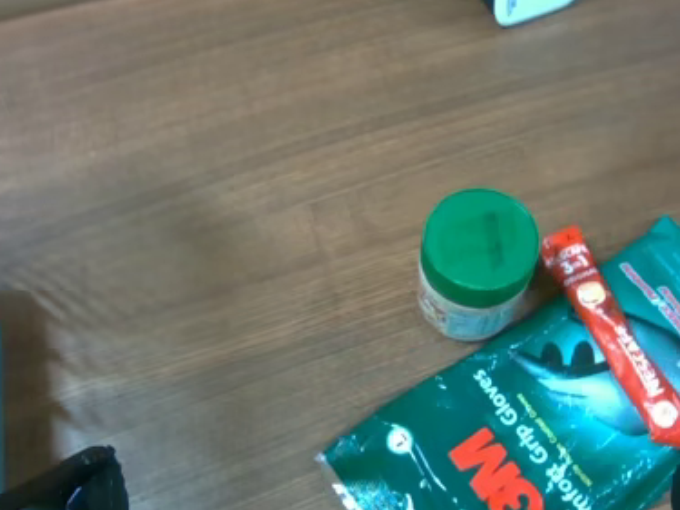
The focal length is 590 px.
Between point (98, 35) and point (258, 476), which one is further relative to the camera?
point (98, 35)

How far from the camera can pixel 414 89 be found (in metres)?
0.49

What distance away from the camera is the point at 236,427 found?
0.37 metres

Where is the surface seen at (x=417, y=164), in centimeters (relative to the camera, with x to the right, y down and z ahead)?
(6.1, -6.9, 45.1)

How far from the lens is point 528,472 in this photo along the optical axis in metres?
0.32

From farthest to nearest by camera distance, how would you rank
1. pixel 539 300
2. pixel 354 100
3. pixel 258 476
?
pixel 354 100
pixel 539 300
pixel 258 476

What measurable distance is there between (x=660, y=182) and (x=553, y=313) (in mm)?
149

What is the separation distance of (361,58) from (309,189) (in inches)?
5.46

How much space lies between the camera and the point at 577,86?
1.549 feet

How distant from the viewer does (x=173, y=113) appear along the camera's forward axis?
0.50 meters

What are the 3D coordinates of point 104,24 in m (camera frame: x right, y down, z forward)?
(-0.208, -0.206, 0.557)

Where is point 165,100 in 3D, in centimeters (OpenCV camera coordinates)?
(-14.1, -12.6, 50.5)

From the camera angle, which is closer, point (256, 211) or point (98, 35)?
point (256, 211)

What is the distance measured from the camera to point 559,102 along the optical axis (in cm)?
46.6

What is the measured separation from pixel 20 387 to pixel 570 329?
1.159 feet

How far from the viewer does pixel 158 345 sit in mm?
402

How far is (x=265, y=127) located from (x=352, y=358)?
0.21 m

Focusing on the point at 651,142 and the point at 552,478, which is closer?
the point at 552,478

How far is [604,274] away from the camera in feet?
1.22

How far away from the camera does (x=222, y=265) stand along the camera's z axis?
42.6 cm

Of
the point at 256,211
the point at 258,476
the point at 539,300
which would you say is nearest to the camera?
the point at 258,476

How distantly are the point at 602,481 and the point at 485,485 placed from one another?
0.222ft

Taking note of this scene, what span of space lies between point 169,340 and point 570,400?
0.853 ft
